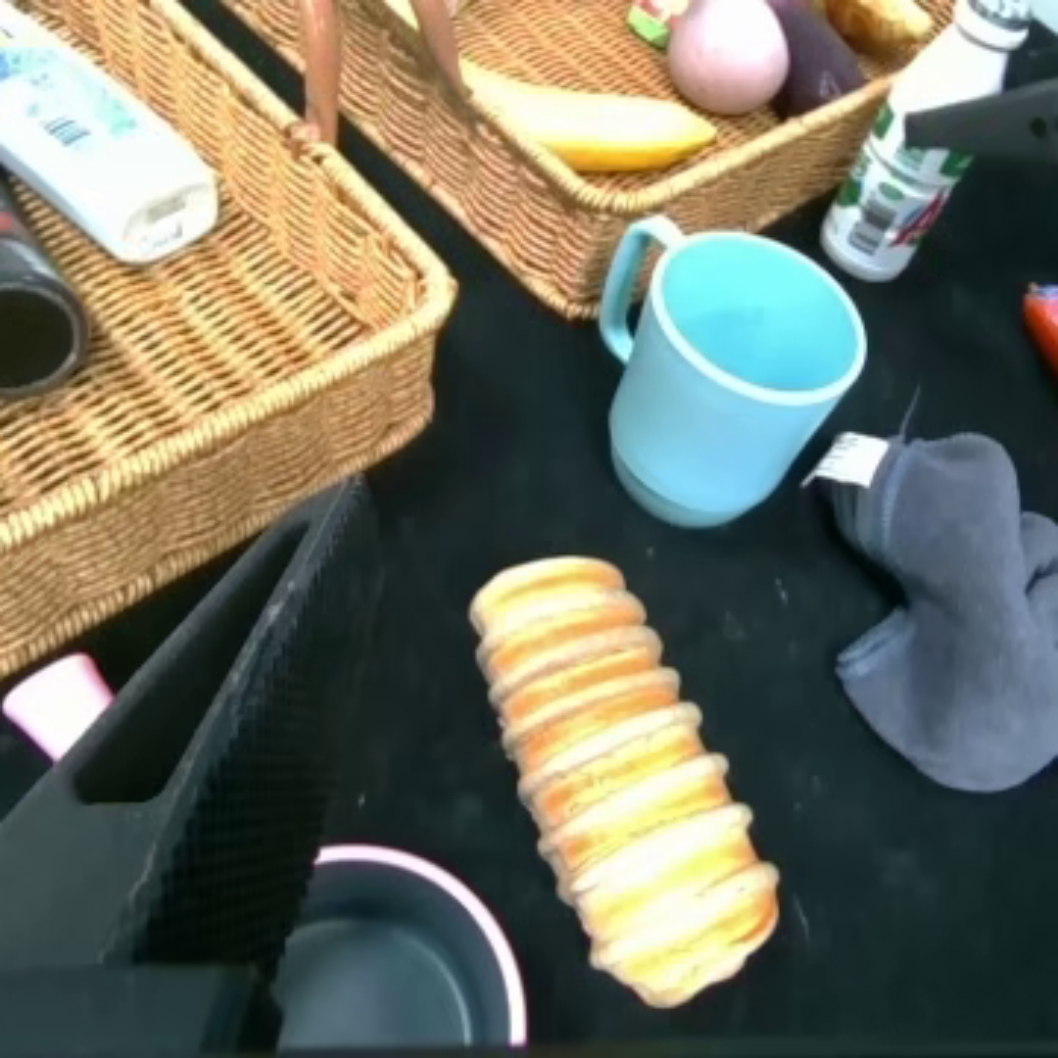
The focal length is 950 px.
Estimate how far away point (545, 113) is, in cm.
44.4
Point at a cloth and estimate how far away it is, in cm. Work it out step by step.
Position in the image: (959, 677)
Edge pixels: (873, 481), (1048, 763)
Span in pixels = sqrt((1048 - 873)^2 + (763 - 481)^2) = 332 px
True span ≈ 12.5 cm
Depth = focal length * true span / span in pixels = 950 * 12.5 / 332 = 35.8 cm
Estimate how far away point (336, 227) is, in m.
0.362
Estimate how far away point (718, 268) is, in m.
0.354
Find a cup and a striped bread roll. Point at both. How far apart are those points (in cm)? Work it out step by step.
Cup: pixel (745, 351), depth ≈ 37.6 cm
Striped bread roll: pixel (665, 880), depth ≈ 27.5 cm
Offset in the image plane ≈ 17.5 cm
Depth offset = 37.6 - 27.5 = 10.1 cm
Total distance = sqrt(offset in the image plane^2 + depth offset^2) = sqrt(17.5^2 + 10.1^2) = 20.2 cm
